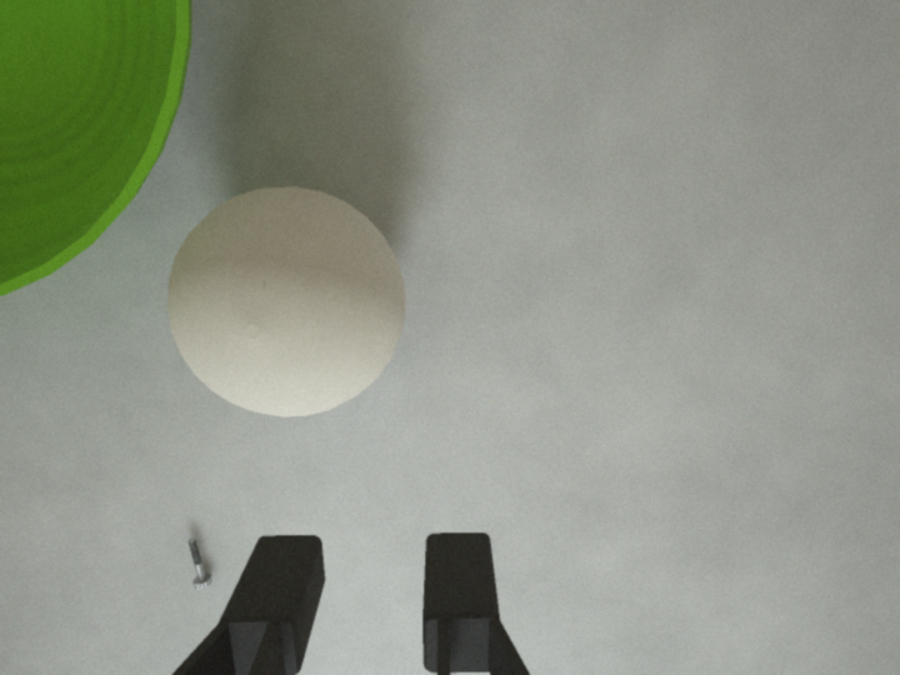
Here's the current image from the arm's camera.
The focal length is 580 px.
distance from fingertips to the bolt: 17.3 centimetres
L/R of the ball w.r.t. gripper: left
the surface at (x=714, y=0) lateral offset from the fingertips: 9.5 centimetres right
